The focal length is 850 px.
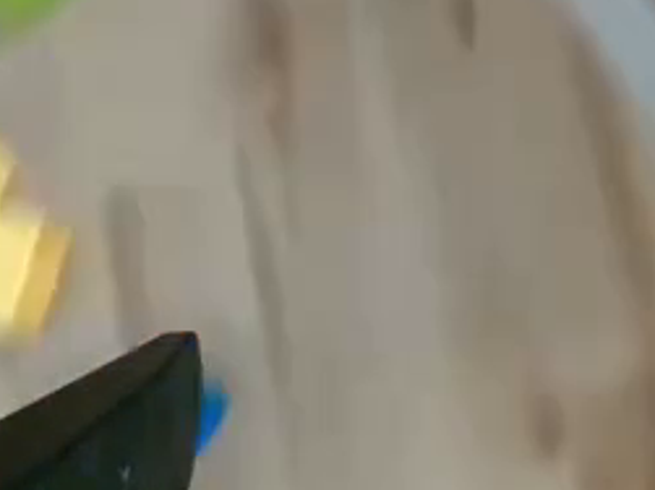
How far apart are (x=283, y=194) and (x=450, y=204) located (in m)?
0.055

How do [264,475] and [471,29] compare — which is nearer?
[264,475]

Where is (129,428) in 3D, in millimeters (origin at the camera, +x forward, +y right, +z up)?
(87, -19, -18)

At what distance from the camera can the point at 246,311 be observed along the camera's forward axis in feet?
0.895

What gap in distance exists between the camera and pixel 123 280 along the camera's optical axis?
0.894 ft

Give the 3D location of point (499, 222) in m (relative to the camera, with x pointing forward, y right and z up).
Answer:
(0.280, 0.058, 0.007)

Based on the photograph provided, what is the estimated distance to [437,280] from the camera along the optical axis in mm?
276

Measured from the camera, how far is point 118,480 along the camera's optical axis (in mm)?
85

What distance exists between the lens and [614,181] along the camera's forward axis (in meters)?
0.283

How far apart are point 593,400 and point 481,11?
138 mm

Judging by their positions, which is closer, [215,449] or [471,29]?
[215,449]

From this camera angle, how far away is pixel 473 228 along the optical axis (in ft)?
0.916

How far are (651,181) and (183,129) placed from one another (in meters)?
0.158

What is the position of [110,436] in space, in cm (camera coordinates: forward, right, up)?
(8.3, -2.0, -1.8)

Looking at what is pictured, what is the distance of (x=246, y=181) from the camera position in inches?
10.94

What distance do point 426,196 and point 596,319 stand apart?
0.070 m

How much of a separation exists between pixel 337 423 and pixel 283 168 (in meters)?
0.083

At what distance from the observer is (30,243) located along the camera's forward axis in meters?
0.241

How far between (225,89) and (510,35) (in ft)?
0.323

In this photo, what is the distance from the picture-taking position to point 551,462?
0.270 metres
